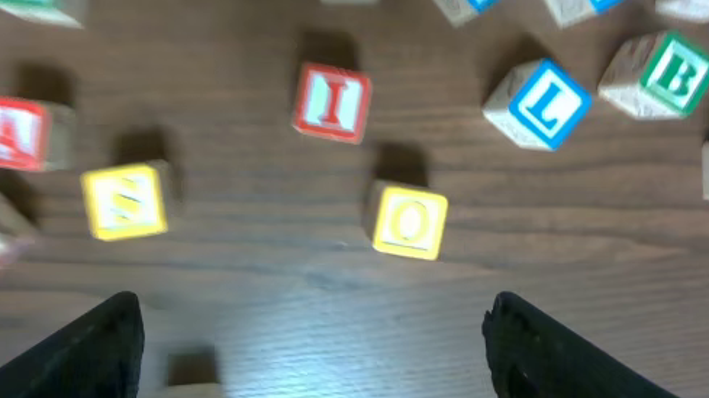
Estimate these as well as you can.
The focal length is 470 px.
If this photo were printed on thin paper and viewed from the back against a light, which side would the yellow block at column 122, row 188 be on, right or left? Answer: right
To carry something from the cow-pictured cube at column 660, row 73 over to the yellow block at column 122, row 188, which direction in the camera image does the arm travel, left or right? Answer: left
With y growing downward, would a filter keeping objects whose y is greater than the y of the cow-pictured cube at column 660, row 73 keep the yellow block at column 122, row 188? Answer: yes
